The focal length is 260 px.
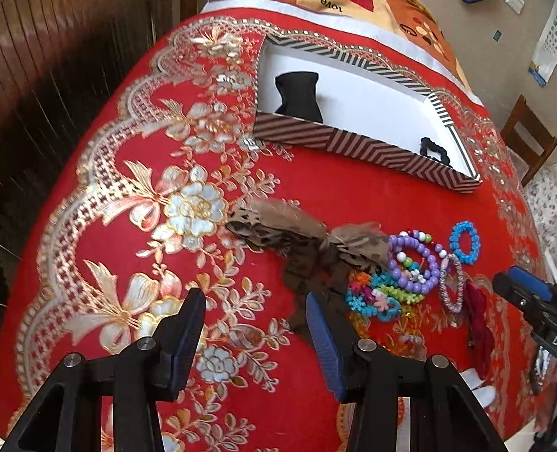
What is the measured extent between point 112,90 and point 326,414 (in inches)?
24.58

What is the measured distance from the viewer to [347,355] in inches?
2.97

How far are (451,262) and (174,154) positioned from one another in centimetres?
31.0

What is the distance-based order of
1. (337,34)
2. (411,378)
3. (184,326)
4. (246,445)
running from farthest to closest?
1. (337,34)
2. (246,445)
3. (184,326)
4. (411,378)

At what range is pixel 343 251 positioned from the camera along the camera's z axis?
196 mm

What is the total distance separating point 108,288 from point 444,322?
1.012ft

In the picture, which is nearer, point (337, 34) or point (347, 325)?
point (347, 325)

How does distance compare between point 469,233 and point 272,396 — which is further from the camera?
point 469,233

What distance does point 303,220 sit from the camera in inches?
7.39

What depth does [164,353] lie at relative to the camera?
7.1cm

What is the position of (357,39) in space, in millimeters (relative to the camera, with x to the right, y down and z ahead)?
(164, -363, 393)

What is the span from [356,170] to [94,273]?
10.65 inches

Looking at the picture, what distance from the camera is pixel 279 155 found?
0.253 m

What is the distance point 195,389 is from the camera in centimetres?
14.6

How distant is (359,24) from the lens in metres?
0.394

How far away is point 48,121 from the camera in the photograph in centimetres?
24.6

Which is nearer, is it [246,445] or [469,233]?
[246,445]

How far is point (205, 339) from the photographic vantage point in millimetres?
164

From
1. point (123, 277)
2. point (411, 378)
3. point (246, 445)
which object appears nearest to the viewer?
point (411, 378)

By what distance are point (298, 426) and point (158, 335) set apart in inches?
5.51

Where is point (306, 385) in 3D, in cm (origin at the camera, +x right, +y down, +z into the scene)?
(2.3, 11.6, 16.3)

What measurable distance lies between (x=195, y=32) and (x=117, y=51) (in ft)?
0.623

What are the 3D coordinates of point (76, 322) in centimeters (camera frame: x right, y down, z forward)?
(-15.2, 7.3, 14.2)
